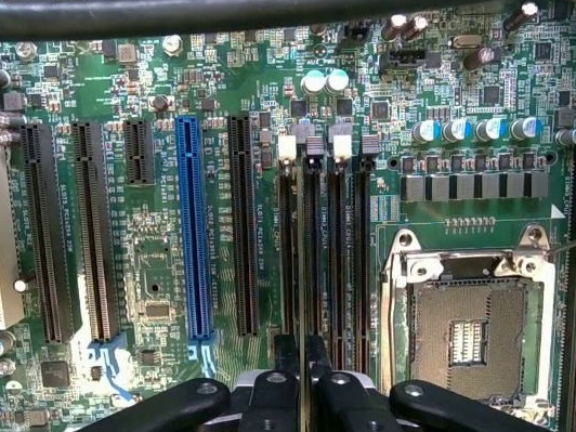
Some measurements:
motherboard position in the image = 153,285
